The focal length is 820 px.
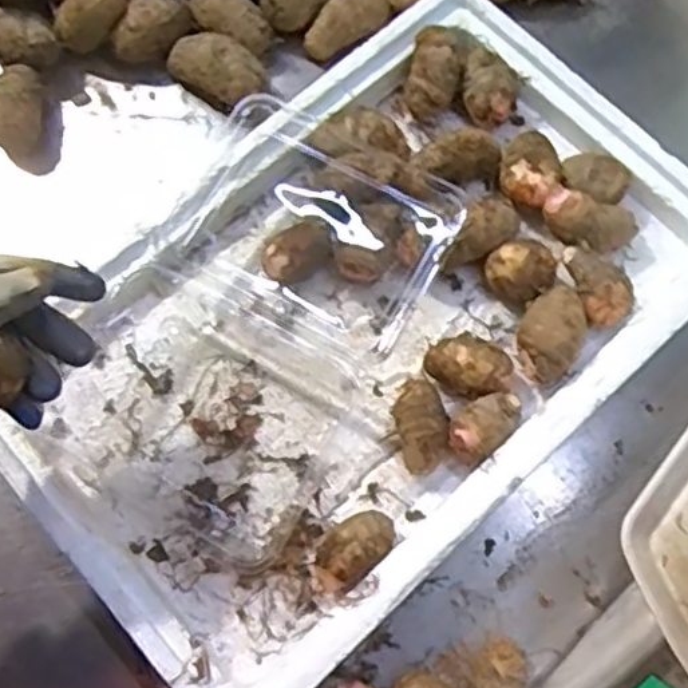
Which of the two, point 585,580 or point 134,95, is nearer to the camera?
point 585,580

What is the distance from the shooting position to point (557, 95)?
0.593m

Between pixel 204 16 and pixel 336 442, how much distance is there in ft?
1.149

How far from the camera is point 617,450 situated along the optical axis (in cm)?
54.8

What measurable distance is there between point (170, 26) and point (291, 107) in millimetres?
137

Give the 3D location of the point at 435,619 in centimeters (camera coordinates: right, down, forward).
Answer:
(5.8, 17.4, 51.7)

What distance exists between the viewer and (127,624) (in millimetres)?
485

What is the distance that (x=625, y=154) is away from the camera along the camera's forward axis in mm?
573

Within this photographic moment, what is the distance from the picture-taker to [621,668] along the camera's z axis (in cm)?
43.3

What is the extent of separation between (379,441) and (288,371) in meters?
0.078

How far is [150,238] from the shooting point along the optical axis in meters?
0.561

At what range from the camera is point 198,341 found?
0.568m

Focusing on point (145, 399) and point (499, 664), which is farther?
point (145, 399)

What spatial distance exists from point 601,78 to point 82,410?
1.520 ft

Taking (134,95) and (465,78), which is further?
(134,95)

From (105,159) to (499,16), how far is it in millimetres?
324

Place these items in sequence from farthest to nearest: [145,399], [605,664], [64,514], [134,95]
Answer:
[134,95], [145,399], [64,514], [605,664]

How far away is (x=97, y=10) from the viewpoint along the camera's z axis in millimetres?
643

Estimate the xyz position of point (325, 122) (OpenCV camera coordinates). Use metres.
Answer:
(-0.013, -0.159, 0.588)

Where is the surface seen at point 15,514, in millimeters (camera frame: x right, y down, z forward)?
(-220, 114, 554)

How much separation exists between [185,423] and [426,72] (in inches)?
11.75

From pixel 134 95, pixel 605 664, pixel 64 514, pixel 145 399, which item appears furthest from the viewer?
pixel 134 95

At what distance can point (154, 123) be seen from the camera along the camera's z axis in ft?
2.163
